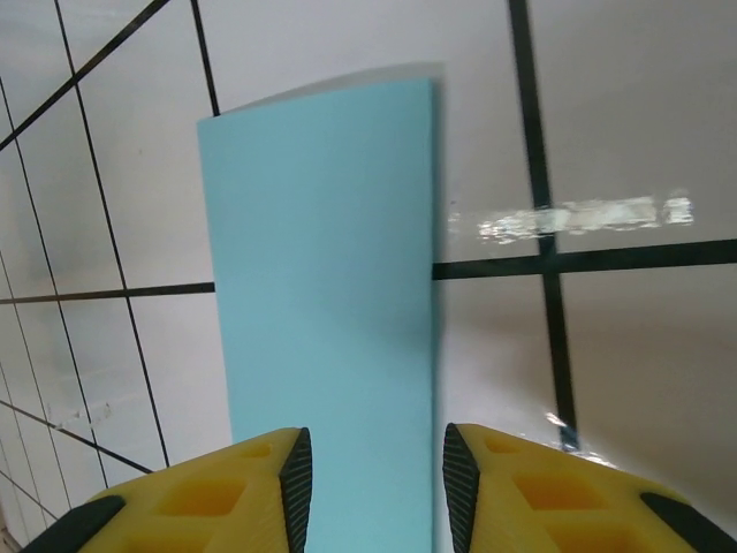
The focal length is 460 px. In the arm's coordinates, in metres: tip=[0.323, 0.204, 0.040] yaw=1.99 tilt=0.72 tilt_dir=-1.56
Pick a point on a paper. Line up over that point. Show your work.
Paper: at (323, 288)
Spot straight below the gripper: (448, 398)
Offset right in the image ≈ -0.041 m
Offset up in the image ≈ 0.024 m
Image right, in the arm's axes = (cos(yaw), sin(yaw)) = (cos(1.99), sin(1.99)) = (-0.407, 0.913)
Image up, in the arm's axes = (-sin(yaw), cos(yaw)) = (-0.913, -0.407)
Move = offset right · image right + offset up · image up = -0.041 · (-0.407, 0.913) + 0.024 · (-0.913, -0.407) = (-0.005, -0.047) m
Target = tip + move = (0.323, 0.204) + (-0.005, -0.047) = (0.318, 0.157) m
Length of the move = √((-0.005)² + (-0.047)²) = 0.047 m
Lined up to begin with (within 0.02 m)? 0.047 ≥ 0.02, so no
